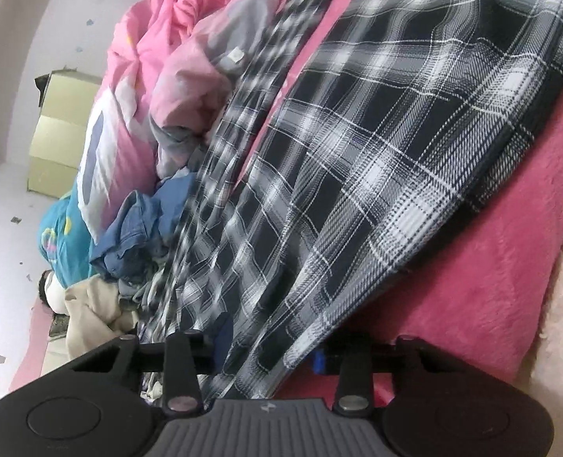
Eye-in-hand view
<question>For this photo, is pixel [509, 188] or pixel [42, 182] closer to the camera?</question>
<answer>pixel [509, 188]</answer>
<question>Find the distance between pixel [89, 92] and the camera. Give it in meters. Number only.</question>
<answer>1.68</answer>
<question>Please give distance of pixel [509, 188] from pixel [42, 182]. Give it in meters. Number only.</question>
<answer>2.74</answer>
